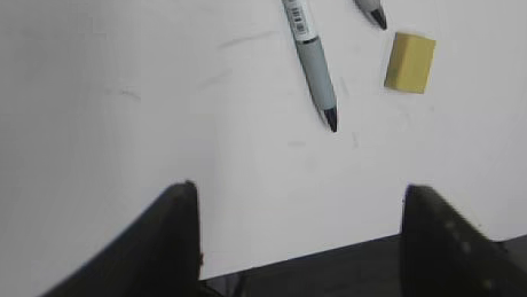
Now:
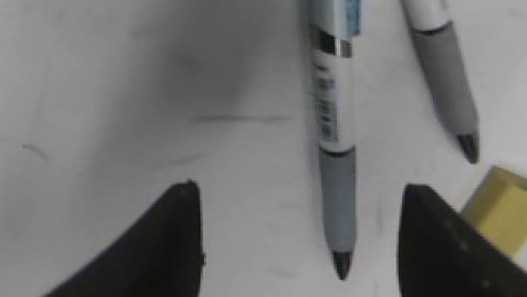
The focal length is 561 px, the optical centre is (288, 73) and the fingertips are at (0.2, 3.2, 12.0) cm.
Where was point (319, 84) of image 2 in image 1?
out of view
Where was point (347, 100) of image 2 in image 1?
[306, 4]
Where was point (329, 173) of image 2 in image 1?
[307, 56]
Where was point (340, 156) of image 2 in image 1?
[312, 42]
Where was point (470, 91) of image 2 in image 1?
out of view
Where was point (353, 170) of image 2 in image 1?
[321, 51]
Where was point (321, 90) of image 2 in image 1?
[290, 2]
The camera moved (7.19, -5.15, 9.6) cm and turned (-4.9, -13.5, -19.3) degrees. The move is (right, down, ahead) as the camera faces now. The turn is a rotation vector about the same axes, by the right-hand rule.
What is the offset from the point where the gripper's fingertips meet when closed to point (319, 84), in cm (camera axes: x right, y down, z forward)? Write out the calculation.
In image 1: out of view, so can't triangulate
Depth: about 17.6 cm
Right of the camera = (x - centre x) * depth / focal length = (319 - 288) * 17.6 / 561 = 1.0 cm
Down from the camera = (y - centre y) * depth / focal length = (84 - 73) * 17.6 / 561 = 0.3 cm
Offset = (right, down, depth) - fingertips = (1.0, 0.3, 17.6) - (0.2, 3.2, 12.0) = (0.8, -2.9, 5.6) cm
Between the fingers? no
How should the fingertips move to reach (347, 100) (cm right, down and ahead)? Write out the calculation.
In image 1: (306, 4)
Lens distortion: small
With the camera's turn undone = (306, 4) rotated by (4.9, 13.5, 19.3) degrees = (472, -15)
Disparity in x = 472 - 347 = 125 px
Pixels from centre = 472 - 288 = 184 px
Depth = (focal length * move right - pixels from centre * move ahead) / disparity = (561 * 7.19 - 184 * 9.6) / 125 = (4033.59 - 1766.4) / 125 = 2267.19 / 125 = 18.1 cm
Right of the camera = (x - centre x) * depth / focal length = (347 - 288) * 18.1 / 561 = 1.9 cm
Down from the camera = (y - centre y) * depth / focal length = (100 - 73) * 18.1 / 561 = 0.9 cm
Offset = (right, down, depth) - fingertips = (1.9, 0.9, 18.1) - (0.2, 3.2, 12.0) = (1.7, -2.3, 6.1) cm
Between the fingers? no
